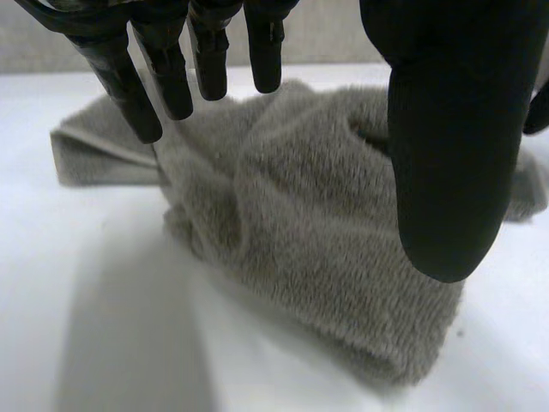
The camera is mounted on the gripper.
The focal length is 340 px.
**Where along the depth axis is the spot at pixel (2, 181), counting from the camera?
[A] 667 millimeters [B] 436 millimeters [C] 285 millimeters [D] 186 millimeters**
C

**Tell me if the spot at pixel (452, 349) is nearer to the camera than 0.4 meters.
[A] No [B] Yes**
B

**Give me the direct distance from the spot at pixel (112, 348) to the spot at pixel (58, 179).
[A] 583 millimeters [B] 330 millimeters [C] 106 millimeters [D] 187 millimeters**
D

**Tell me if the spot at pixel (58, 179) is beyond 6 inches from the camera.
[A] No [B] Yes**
B

